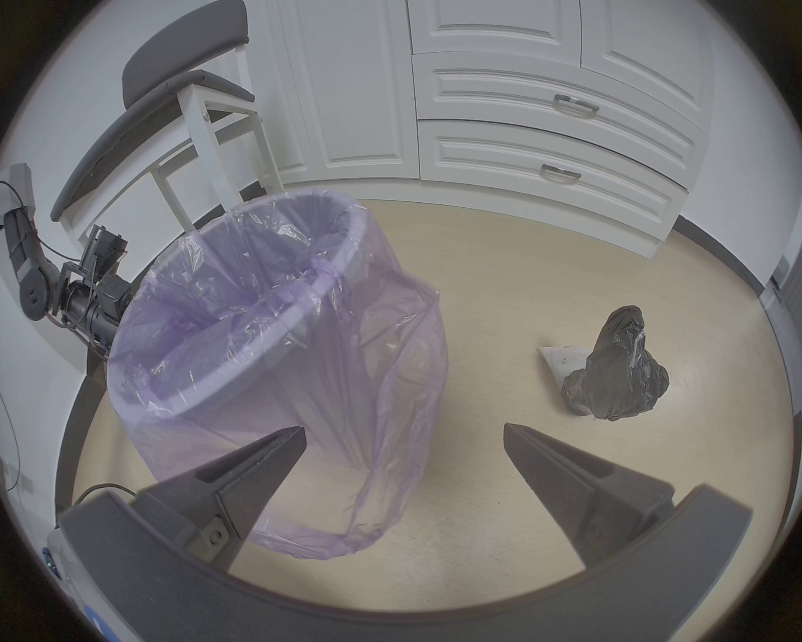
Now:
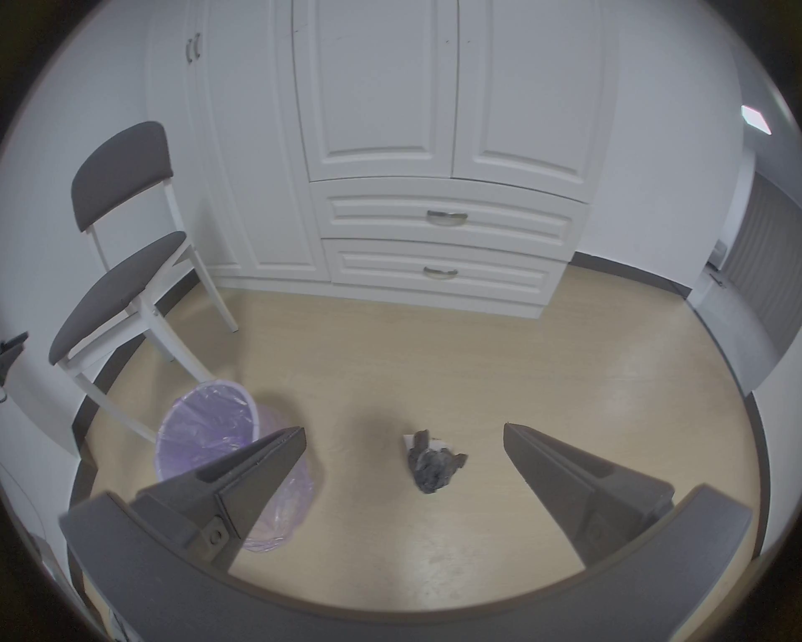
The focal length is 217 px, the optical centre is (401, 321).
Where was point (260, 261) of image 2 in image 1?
[332, 157]
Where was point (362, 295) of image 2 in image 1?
[456, 200]
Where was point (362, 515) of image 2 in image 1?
[479, 471]
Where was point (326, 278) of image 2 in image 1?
[413, 175]
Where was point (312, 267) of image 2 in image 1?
[398, 160]
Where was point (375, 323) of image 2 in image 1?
[476, 226]
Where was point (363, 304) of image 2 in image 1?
[456, 210]
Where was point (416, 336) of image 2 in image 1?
[529, 244]
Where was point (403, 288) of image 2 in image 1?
[511, 191]
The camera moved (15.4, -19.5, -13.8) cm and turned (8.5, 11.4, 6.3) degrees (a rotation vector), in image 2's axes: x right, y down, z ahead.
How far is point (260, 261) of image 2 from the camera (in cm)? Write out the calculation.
In image 1: (332, 157)
Lens distortion: too large to triangulate
Depth ≈ 77.6 cm
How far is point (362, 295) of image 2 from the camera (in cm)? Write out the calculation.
In image 1: (456, 200)
Lens distortion: too large to triangulate
Depth ≈ 83.0 cm
